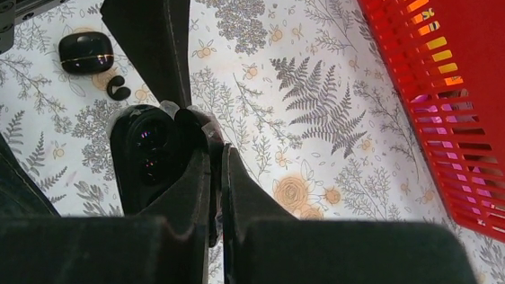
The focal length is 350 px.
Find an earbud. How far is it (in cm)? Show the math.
Position in the image: (119, 93)
Edge pixels: (111, 78), (123, 100)
Apparent size = sqrt((123 - 111)**2 + (100 - 78)**2) = 25 px
Actual size ~ 2.8 cm
Distance from the camera = focal length * actual size / apparent size = 350 * 2.8 / 25 = 39.2 cm
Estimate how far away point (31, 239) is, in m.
0.033
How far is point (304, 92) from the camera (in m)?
0.442
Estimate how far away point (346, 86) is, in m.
0.458
